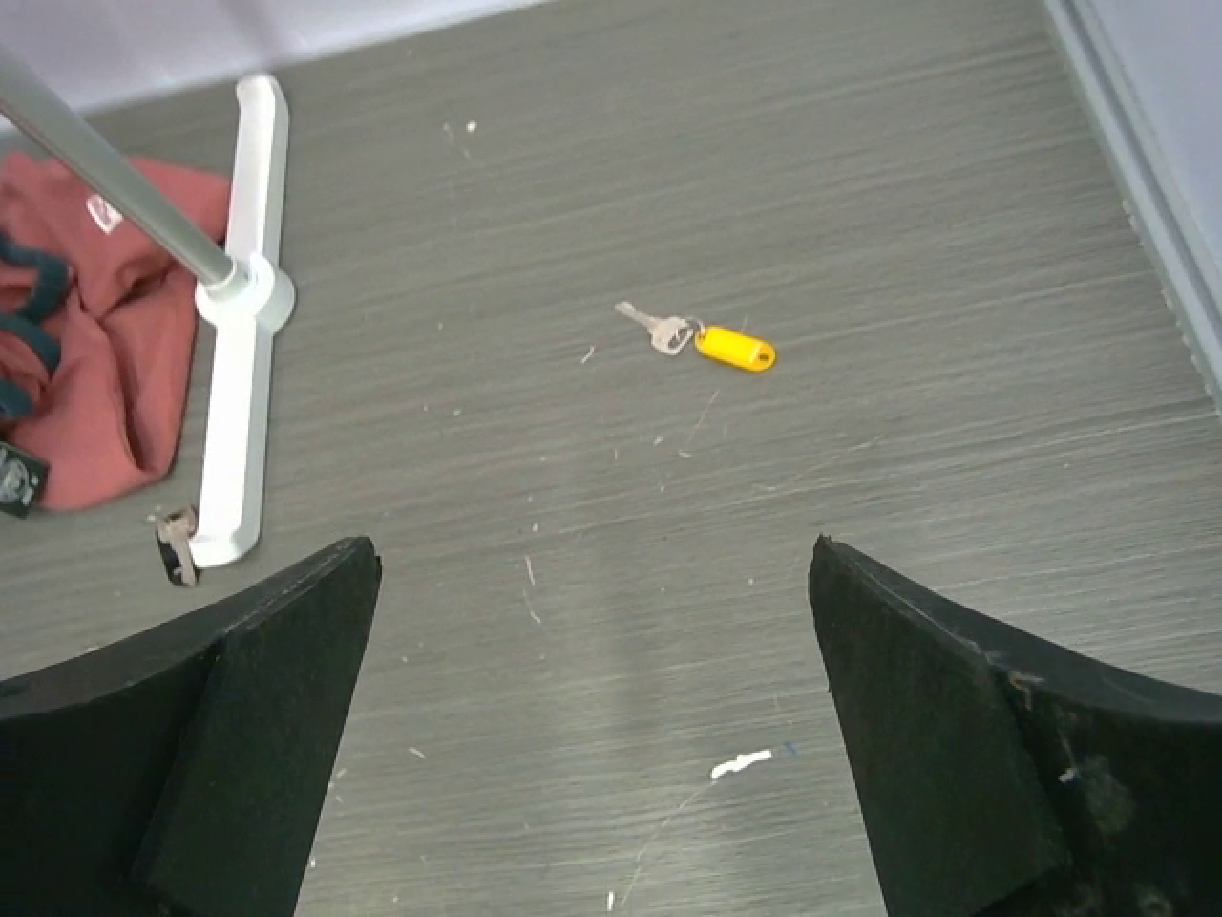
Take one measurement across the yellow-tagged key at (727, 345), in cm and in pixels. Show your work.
Real size ≈ 4.9 cm
Edges: (696, 334), (773, 362)
Size in the image = √((773 - 696)² + (362 - 334)²) = 82 px
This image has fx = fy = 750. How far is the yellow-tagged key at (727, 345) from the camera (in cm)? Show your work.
Distance = focal length · real size / size in the image = 750 · 4.9 / 82 = 44.8 cm
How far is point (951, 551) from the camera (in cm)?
39.1
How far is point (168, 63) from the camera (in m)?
0.604
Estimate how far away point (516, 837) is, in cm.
37.9
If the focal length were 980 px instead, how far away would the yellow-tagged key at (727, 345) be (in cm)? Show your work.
Distance = focal length · real size / size in the image = 980 · 4.9 / 82 = 58.6 cm
